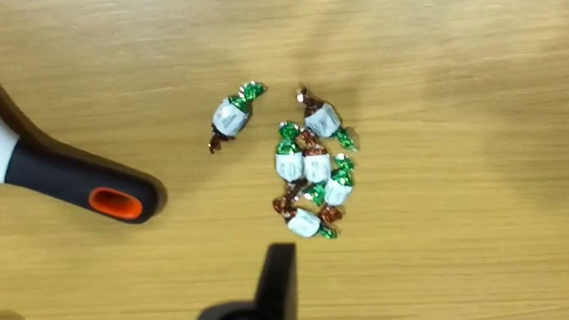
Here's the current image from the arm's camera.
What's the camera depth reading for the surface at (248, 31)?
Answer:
0.423 m
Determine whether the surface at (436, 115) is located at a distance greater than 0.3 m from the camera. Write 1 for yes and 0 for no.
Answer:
1
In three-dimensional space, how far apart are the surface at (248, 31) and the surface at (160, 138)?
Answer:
0.104 m
